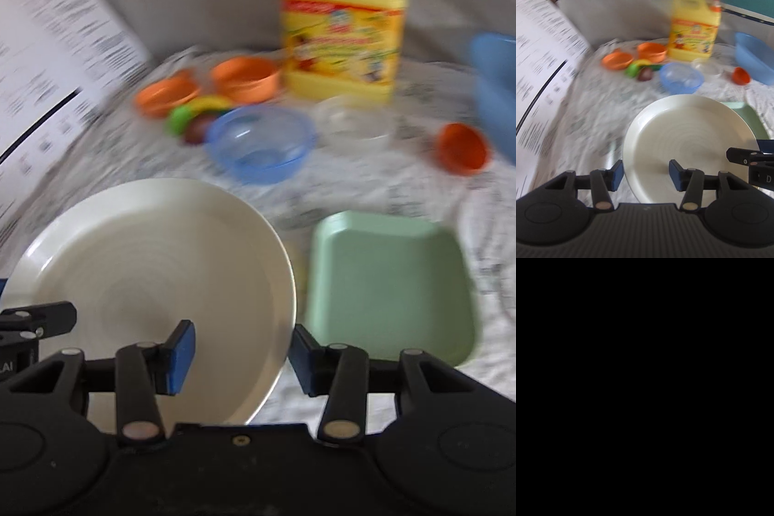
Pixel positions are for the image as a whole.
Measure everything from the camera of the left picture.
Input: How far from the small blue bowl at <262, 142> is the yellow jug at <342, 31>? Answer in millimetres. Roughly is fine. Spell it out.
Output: One hundred seventy-two millimetres
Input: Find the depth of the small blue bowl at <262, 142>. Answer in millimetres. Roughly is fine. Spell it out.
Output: Three hundred eighty-three millimetres
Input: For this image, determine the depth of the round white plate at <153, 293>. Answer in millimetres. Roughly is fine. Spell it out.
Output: One hundred eighty-one millimetres
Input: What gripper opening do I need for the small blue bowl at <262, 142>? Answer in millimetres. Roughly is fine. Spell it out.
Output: One hundred eleven millimetres
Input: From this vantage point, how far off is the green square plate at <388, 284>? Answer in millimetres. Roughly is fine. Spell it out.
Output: Two hundred sixty-seven millimetres
